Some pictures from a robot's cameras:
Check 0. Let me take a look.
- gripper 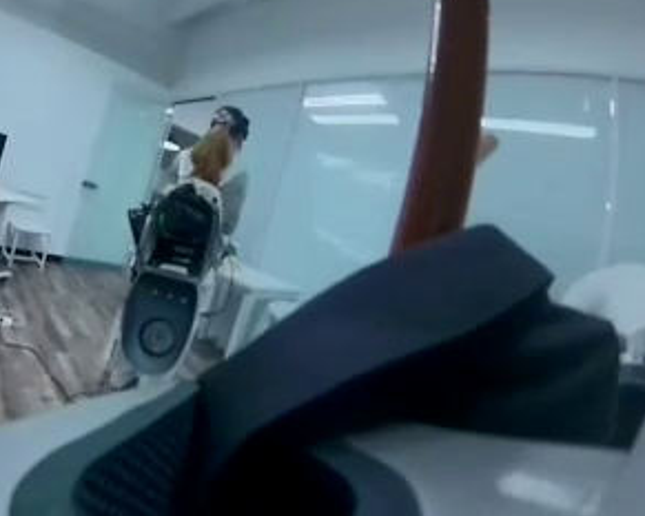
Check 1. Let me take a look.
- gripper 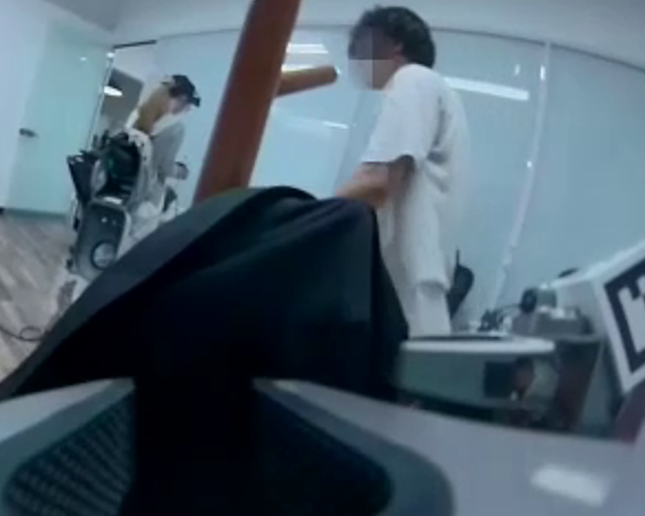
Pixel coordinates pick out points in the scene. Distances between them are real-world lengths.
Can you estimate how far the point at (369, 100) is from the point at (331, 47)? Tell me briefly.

They're about 0.56 metres apart.

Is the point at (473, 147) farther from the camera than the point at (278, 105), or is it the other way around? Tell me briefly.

It's the point at (278, 105).

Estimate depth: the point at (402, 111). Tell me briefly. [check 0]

About 2.42 metres.

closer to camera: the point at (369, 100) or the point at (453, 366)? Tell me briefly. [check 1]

The point at (453, 366) is closest.

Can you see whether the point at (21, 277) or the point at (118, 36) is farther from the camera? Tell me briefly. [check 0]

It's the point at (118, 36).

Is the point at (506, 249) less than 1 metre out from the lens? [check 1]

no

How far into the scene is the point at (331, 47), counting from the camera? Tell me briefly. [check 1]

Around 2.34 metres.

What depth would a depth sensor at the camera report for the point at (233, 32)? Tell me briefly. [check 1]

Estimated at 2.60 metres.

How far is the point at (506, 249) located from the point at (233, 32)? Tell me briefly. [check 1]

Around 2.76 metres, point to point.

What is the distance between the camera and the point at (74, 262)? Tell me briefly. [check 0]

Maybe 3.28 metres.

